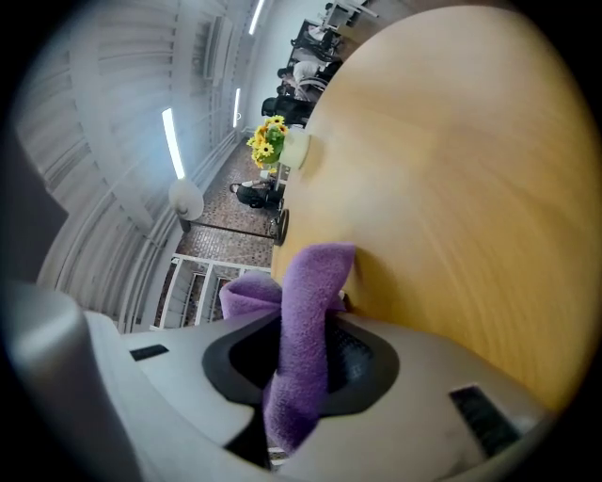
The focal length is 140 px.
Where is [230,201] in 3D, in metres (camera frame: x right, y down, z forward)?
(-1.676, -0.823, 3.110)

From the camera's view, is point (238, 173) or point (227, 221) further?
point (238, 173)

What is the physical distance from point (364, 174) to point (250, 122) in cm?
552.0

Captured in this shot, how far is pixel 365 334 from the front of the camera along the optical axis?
63mm

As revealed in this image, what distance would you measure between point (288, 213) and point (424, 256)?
49.0 cm

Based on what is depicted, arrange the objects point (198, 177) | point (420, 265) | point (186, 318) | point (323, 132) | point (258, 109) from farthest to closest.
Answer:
point (258, 109) → point (198, 177) → point (186, 318) → point (323, 132) → point (420, 265)

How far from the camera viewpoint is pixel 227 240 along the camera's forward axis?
2602 mm

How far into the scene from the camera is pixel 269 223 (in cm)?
311.9

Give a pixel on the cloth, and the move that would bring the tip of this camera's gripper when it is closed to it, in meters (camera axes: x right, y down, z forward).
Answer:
(306,320), offset (0.010, 0.000, -0.024)

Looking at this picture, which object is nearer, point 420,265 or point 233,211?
point 420,265

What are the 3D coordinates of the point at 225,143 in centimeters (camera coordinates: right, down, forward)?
(-238.4, -290.3, 364.7)

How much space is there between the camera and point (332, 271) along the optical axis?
0.102m

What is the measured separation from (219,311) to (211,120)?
4.446 metres

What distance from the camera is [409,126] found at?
80mm

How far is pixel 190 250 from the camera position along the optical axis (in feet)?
7.393

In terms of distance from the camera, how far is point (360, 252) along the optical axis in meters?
0.127

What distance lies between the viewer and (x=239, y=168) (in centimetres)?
379.2

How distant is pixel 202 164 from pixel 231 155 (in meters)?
1.497
